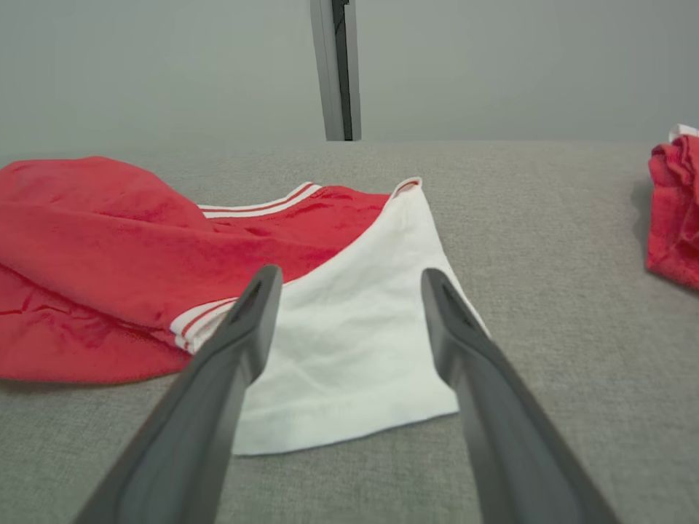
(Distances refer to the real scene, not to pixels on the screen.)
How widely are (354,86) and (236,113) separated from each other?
238mm

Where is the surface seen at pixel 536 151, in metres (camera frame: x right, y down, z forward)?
(0.184, -0.109, 0.347)

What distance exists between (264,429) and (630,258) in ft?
0.730

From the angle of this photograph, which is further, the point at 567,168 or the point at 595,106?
the point at 595,106

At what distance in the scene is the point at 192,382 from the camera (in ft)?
0.229

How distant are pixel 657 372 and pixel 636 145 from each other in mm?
302

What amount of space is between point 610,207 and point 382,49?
49.4 cm

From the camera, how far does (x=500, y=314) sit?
0.182 m

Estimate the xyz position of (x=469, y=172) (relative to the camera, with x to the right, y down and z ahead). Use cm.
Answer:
(10.4, -7.8, 30.9)

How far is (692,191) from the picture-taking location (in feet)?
0.635

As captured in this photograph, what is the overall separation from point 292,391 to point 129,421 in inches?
2.80

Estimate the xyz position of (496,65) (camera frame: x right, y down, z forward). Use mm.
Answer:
(247, -330, 590)

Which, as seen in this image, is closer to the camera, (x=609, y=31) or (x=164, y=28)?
(x=609, y=31)

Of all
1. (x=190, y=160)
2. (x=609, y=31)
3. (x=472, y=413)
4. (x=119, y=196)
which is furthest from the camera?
(x=609, y=31)

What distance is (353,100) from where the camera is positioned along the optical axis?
661 millimetres

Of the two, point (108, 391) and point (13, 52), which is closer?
point (108, 391)

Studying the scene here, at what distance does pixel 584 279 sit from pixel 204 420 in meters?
0.206

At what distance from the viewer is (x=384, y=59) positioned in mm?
611

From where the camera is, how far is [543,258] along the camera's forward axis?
0.212 m

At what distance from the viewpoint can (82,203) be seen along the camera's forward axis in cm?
20.7

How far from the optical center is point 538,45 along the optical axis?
0.563 meters

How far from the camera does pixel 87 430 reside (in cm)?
14.9

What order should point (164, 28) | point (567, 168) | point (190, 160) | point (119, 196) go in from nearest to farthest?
point (119, 196) < point (567, 168) < point (190, 160) < point (164, 28)
